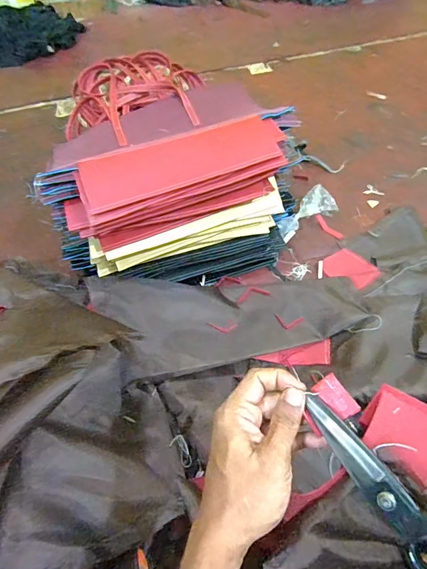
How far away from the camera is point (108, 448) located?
1.524 feet

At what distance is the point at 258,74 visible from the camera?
54.25 inches

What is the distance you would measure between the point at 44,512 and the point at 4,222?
85.7 centimetres

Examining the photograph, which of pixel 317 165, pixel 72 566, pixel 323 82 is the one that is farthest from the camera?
pixel 323 82

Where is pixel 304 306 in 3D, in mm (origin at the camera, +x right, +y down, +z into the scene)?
(158, 39, 696)

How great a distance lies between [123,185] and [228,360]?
0.326 metres

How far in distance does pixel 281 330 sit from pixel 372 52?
1.220 meters

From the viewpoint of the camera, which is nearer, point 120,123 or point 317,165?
point 120,123

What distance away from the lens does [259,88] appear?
53.33 inches

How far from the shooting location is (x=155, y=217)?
0.657 meters

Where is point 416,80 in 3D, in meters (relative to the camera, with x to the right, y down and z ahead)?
(0.663, -0.668, 1.312)

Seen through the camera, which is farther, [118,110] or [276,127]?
[118,110]

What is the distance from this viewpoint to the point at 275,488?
26.6cm

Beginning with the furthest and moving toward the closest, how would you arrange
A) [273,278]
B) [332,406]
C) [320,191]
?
1. [320,191]
2. [273,278]
3. [332,406]

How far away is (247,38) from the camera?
5.735ft

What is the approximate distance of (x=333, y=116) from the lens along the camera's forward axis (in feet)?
3.991

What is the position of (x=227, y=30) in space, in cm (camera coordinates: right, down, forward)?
(6.0, -112.2, 176.7)

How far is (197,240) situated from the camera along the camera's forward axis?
708 mm

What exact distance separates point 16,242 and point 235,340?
679 mm

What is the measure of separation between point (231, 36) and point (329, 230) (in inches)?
52.84

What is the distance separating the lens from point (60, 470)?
422 mm

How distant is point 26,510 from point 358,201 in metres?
0.833

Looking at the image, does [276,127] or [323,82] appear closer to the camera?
[276,127]
